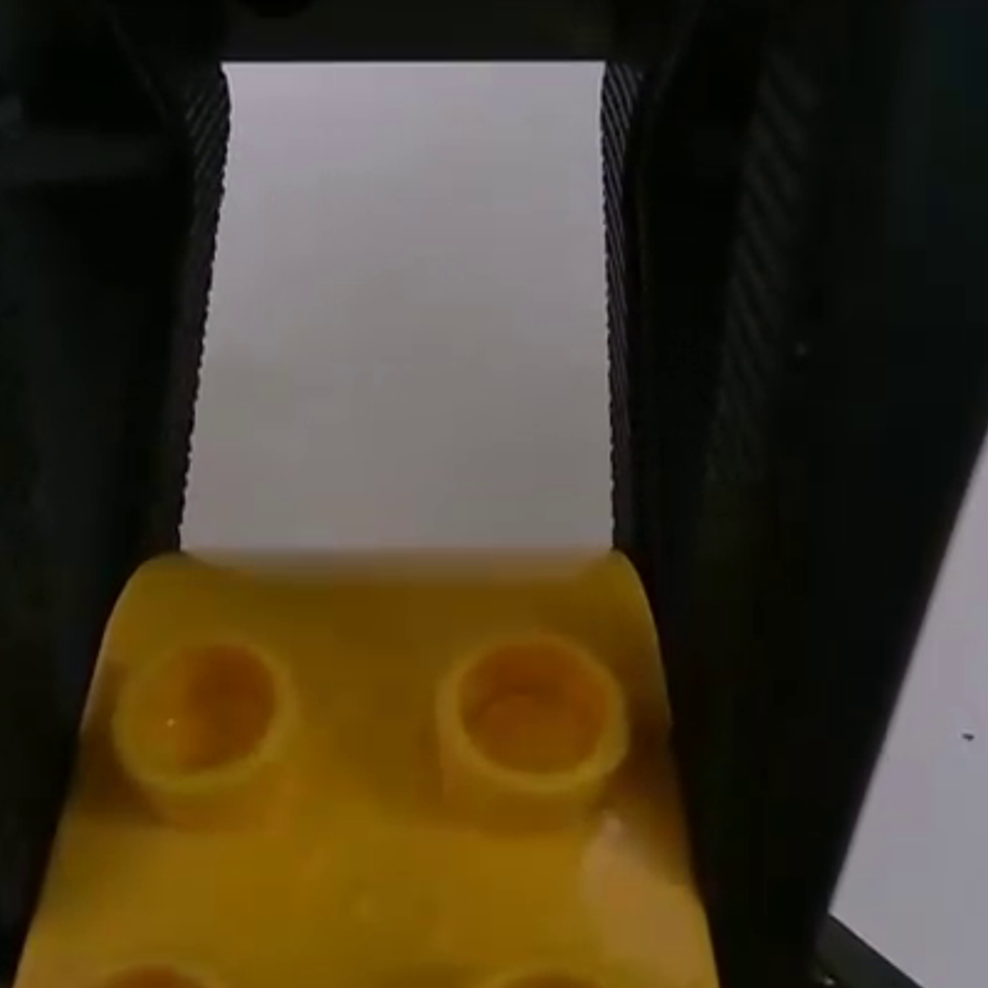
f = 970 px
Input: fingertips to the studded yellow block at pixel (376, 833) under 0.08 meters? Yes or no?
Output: yes
